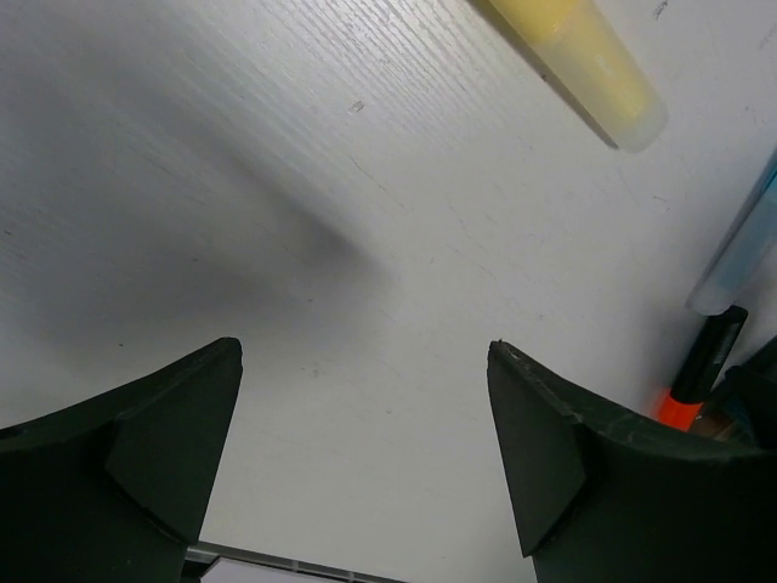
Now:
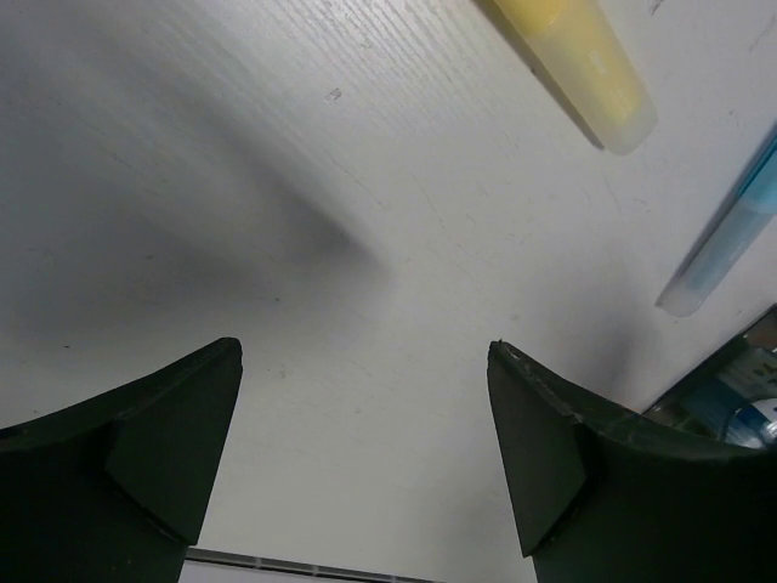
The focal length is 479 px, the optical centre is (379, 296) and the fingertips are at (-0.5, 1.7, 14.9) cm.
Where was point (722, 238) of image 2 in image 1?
[749, 234]
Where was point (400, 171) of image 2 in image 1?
[420, 176]
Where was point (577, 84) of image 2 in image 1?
[585, 86]
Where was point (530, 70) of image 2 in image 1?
[540, 77]
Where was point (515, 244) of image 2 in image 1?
[536, 244]
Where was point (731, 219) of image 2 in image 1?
[757, 214]
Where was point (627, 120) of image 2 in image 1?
[637, 119]
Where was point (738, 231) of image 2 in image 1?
[765, 226]
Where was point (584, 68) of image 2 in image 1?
[591, 71]
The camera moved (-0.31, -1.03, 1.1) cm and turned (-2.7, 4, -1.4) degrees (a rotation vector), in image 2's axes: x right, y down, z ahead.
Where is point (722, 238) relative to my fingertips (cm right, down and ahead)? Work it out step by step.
Same point in image 1: (749, 234)
Lens distortion: small
With the camera's turn undone = (749, 234) rotated by (2.7, -4, 1.4) degrees = (702, 223)
Parallax in x = 702 - 722 = -20 px
Pixels from centre = 702 - 379 = 323 px
Depth = (focal length * move right - pixels from centre * move ahead) / parallax = (479 * (-0.31) - 323 * 1.1) / (-20) = (-148.49 - 355.3) / (-20) = -503.79 / (-20) = 25.2 cm
Right of the camera: about 18.4 cm
Down from the camera: about -3.1 cm
Offset = (right, down, depth) - fingertips = (18.4, -3.1, 25.2) - (-0.5, 1.7, 14.9) = (18.9, -4.8, 10.3) cm
Between the fingers? no
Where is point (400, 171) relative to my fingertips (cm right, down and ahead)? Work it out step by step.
Same point in image 1: (420, 176)
Lens distortion: small
With the camera's turn undone = (420, 176) rotated by (2.7, -4, 1.4) degrees = (390, 153)
Parallax in y = 153 - 171 = -18 px
Pixels from centre = 153 - 296 = -143 px
Depth = (focal length * move down - pixels from centre * move ahead) / parallax = (479 * (-1.03) - (-143) * 1.1) / (-18) = (-493.37 - (-157.3)) / (-18) = -336.07 / (-18) = 18.7 cm
Right of the camera = (x - centre x) * depth / focal length = (400 - 379) * 18.7 / 479 = 0.8 cm
Down from the camera = (y - centre y) * depth / focal length = (171 - 296) * 18.7 / 479 = -4.9 cm
Offset = (right, down, depth) - fingertips = (0.8, -4.9, 18.7) - (-0.5, 1.7, 14.9) = (1.3, -6.6, 3.8) cm
Between the fingers? no
